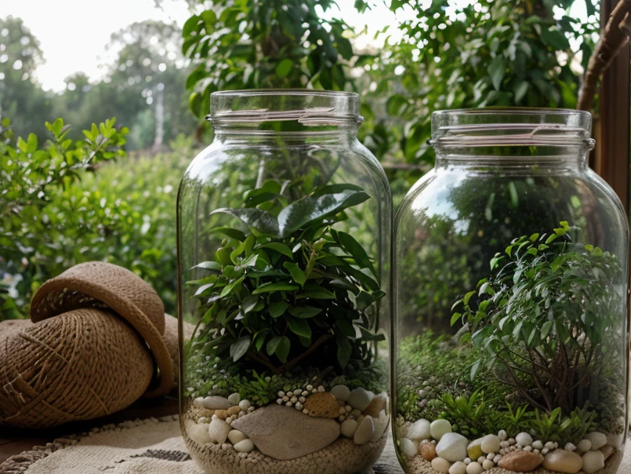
* **the brown pebble located at (521, 461) distance from the smooth stone located at (287, 432):** 17 cm.
* **direct distance the point at (422, 255)–the glass jar located at (511, 317):** 9 cm.
* **the brown pebble located at (521, 461) z distance from camera:** 82 cm.
* **range to the glass jar located at (511, 317):** 83 cm.
